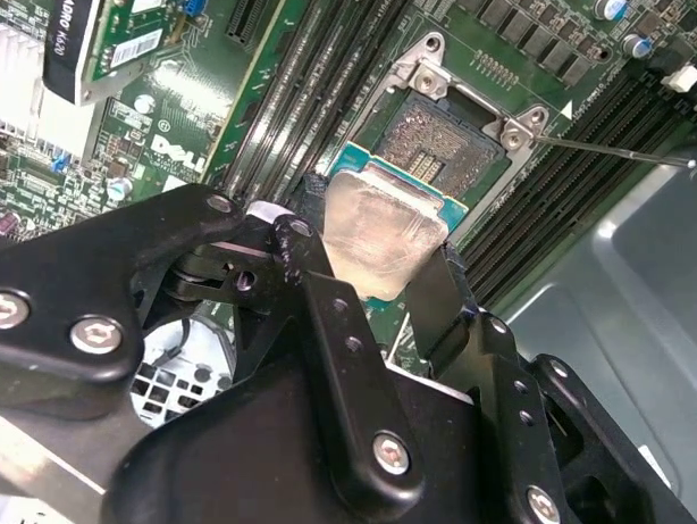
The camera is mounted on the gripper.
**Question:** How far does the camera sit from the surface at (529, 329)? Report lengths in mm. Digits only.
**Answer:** 236

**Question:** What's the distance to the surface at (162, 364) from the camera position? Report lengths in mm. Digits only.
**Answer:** 297

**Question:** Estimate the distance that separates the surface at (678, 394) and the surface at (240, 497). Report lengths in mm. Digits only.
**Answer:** 166

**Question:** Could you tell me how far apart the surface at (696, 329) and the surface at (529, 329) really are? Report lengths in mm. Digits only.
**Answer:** 81

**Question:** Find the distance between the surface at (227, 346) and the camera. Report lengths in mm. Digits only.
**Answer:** 246

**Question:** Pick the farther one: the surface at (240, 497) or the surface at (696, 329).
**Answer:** surface at (696, 329)

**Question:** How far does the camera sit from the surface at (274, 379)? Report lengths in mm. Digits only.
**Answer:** 73

